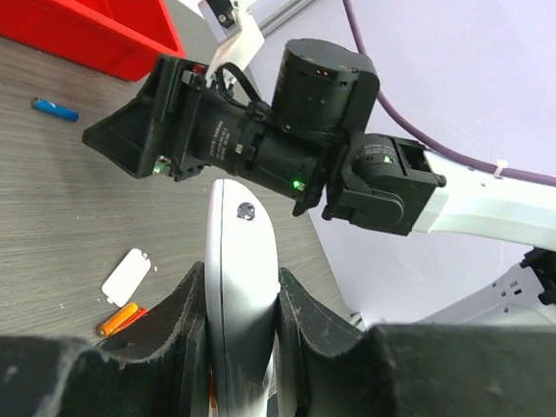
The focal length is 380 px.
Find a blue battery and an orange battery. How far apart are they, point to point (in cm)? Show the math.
Blue battery: pixel (44, 106), depth ≈ 35.0 cm
Orange battery: pixel (110, 324), depth ≈ 32.1 cm
Offset across the image ≈ 21.0 cm
Depth offset = 35.0 - 32.1 = 2.9 cm
Total distance = sqrt(offset across the image^2 + depth offset^2) = sqrt(21.0^2 + 2.9^2) = 21.2 cm
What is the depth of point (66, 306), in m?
0.301
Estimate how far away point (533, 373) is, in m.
0.032
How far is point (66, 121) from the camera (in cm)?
37.5
